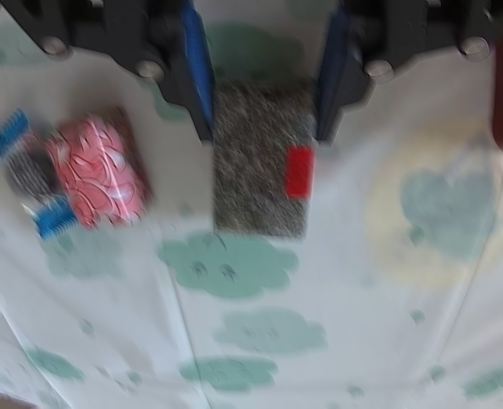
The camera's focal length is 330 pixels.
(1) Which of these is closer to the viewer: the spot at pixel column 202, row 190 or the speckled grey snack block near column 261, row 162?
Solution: the speckled grey snack block near column 261, row 162
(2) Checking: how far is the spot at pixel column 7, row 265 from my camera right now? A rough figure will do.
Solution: 19 centimetres
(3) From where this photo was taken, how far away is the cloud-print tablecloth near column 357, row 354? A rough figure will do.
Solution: 19 centimetres
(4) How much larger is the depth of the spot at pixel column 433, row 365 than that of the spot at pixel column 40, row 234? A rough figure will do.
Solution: 3 centimetres
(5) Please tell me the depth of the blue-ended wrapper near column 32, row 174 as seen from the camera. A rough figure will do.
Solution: 13 centimetres
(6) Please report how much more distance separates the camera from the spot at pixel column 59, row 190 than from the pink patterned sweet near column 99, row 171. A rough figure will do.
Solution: 2 centimetres
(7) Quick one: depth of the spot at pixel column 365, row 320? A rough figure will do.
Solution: 17 centimetres
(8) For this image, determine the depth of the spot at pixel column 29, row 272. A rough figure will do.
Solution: 19 centimetres
